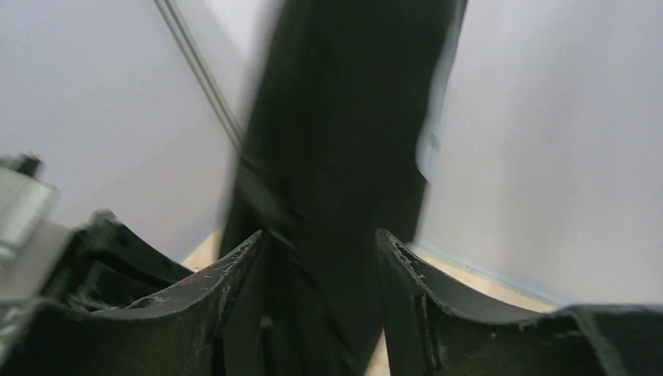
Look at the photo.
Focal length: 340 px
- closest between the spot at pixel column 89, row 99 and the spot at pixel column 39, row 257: the spot at pixel column 39, row 257
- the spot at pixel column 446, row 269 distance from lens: 698 mm
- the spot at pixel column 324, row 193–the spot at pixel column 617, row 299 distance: 590 mm
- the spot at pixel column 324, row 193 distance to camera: 171 mm
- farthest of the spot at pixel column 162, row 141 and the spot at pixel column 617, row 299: the spot at pixel column 162, row 141
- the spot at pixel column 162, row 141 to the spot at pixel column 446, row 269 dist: 722 mm
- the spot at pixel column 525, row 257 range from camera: 586 mm
